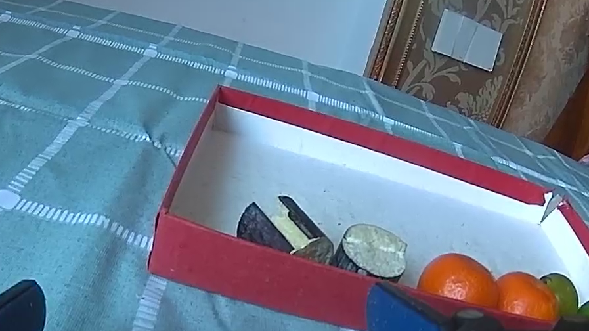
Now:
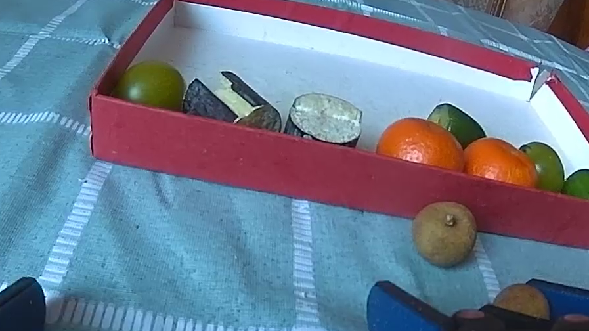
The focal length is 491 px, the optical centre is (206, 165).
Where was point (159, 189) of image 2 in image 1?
[216, 312]
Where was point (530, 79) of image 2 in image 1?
[543, 203]
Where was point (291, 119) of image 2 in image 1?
[343, 251]
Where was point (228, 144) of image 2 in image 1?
[292, 276]
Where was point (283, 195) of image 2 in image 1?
[334, 324]
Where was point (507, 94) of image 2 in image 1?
[520, 218]
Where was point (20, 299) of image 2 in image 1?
on the gripper
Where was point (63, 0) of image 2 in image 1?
[98, 83]
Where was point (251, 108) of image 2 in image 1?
[308, 240]
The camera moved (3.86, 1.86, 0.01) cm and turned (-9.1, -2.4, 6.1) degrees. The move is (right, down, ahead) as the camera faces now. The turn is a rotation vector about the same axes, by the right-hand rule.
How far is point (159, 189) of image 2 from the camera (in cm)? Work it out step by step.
Match in image 1: (216, 312)
Lens distortion: small
Corrected for the turn = (216, 312) rotated by (9.1, 2.4, -6.1) degrees = (247, 228)
Disparity in x = 247 - 159 = 88 px
Pixels from centre = 247 - 206 = 41 px
Depth = (focal length · move right - pixels from centre · move ahead) / disparity = (491 · 3.86 - 41 · 0.01) / 88 = (1895.26 - 0.41) / 88 = 1894.85 / 88 = 21.5 cm
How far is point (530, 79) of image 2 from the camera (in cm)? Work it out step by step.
Match in image 1: (543, 203)
Lens distortion: too large to triangulate
Depth ≈ 34.5 cm
